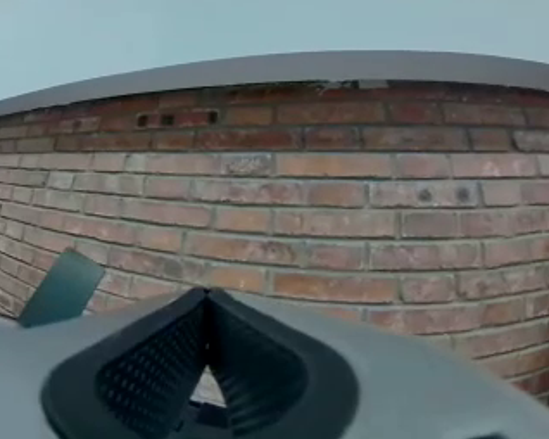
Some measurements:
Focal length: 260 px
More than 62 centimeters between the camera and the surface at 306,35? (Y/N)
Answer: N
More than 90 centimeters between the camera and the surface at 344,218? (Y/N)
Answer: N
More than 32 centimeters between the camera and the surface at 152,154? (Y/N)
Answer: Y
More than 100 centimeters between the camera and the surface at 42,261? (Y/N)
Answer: N
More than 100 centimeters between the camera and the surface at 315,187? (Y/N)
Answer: N
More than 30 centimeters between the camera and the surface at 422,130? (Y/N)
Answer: Y
